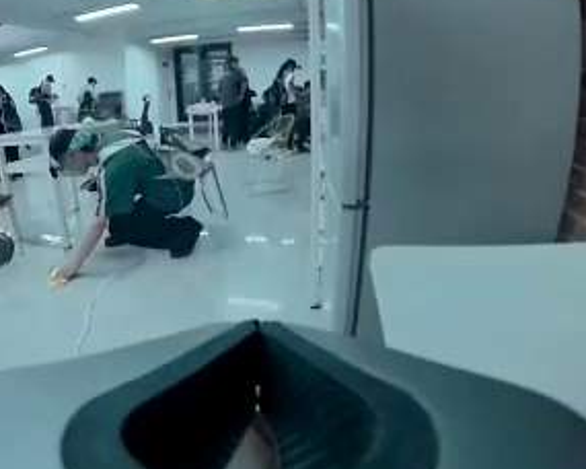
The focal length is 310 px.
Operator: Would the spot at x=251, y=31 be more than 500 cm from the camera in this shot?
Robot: No.
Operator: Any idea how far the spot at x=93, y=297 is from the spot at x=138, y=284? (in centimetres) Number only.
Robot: 24
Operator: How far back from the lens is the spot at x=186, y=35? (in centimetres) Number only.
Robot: 315
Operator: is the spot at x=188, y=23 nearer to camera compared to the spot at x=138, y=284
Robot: No.
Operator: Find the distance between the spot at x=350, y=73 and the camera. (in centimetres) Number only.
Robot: 51
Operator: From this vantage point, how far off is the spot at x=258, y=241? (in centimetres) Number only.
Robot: 200
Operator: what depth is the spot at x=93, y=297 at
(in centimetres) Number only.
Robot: 140
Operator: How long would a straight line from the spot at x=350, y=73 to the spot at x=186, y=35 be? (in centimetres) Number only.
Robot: 365
